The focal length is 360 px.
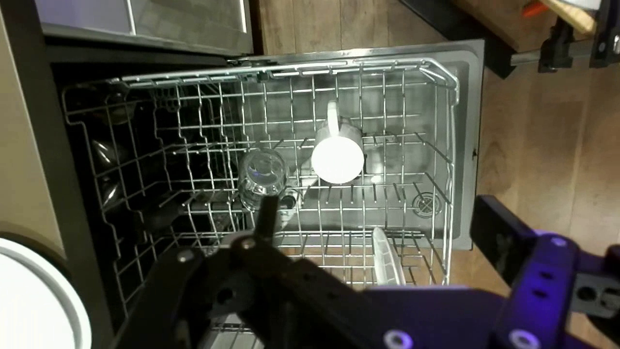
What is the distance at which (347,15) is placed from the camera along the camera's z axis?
44.05 inches

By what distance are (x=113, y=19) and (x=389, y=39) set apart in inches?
33.42

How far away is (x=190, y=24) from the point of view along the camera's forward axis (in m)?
0.694

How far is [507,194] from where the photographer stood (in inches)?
47.49

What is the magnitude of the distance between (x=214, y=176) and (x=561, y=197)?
1.115 metres

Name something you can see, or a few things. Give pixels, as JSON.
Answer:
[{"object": "clear glass", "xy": [263, 177]}]

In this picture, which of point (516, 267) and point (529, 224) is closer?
point (516, 267)

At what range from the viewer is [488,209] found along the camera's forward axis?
147 mm

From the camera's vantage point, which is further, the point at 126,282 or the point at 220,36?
the point at 220,36

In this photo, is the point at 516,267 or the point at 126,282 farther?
the point at 126,282

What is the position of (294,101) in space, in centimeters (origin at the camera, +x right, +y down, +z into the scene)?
(-5.1, -22.2, 106.6)

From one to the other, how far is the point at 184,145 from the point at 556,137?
3.636ft

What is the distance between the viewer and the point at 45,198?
39.1 centimetres

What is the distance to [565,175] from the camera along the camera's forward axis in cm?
114.9

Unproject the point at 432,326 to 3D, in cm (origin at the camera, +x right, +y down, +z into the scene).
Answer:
(2.8, 3.6, 8.4)

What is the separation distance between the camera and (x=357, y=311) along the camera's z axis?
0.078 metres

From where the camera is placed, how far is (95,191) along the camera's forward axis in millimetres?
553

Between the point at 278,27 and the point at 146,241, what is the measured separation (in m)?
0.808
